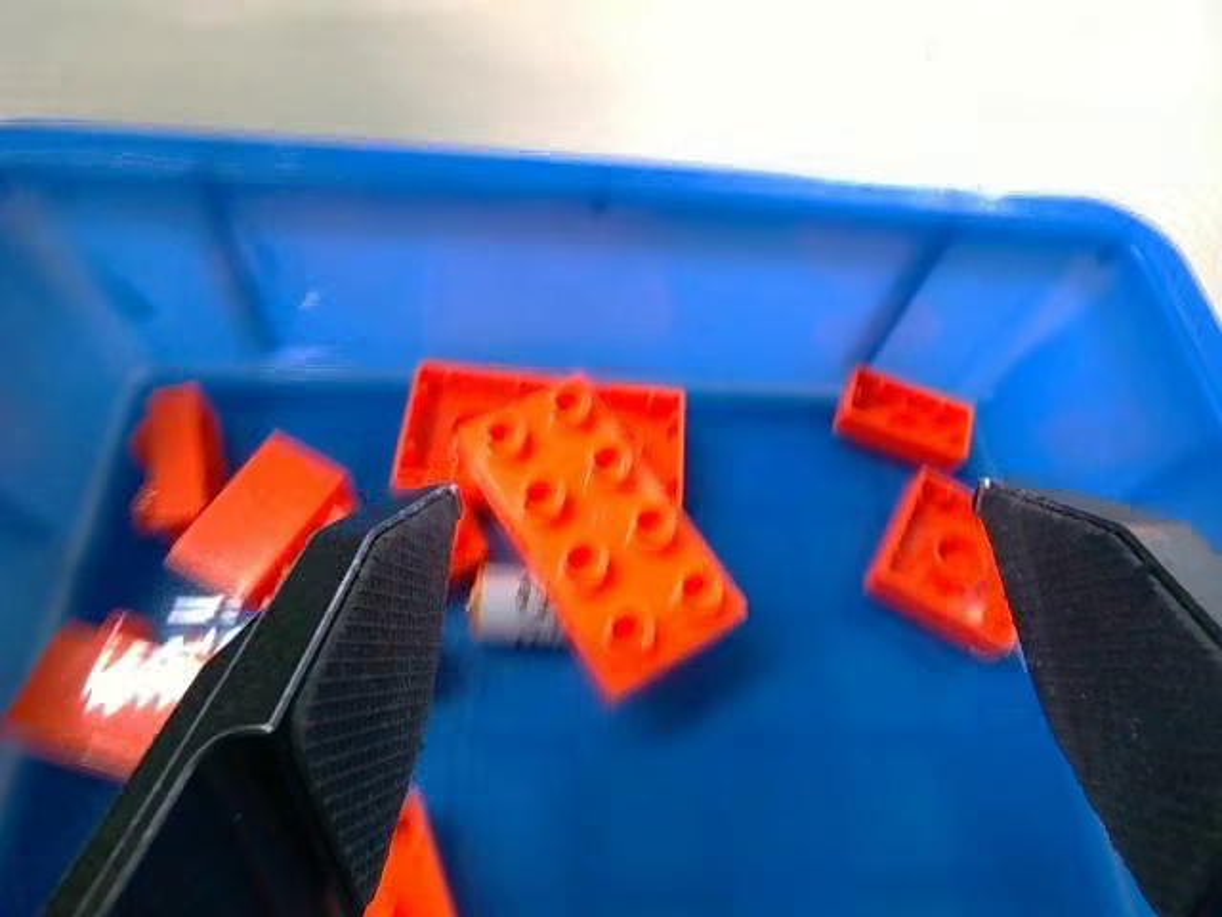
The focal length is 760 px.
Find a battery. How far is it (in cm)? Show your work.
Position in the image: (512, 604)
Opposite edges: (468, 605), (548, 605)
Apparent span = 548 - 468 = 80 px
True span ≈ 1.6 cm
Depth = focal length * true span / apparent span = 760 * 1.6 / 80 = 15.2 cm
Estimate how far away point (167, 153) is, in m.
0.133
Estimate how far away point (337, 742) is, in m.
0.063
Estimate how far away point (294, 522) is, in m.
0.148
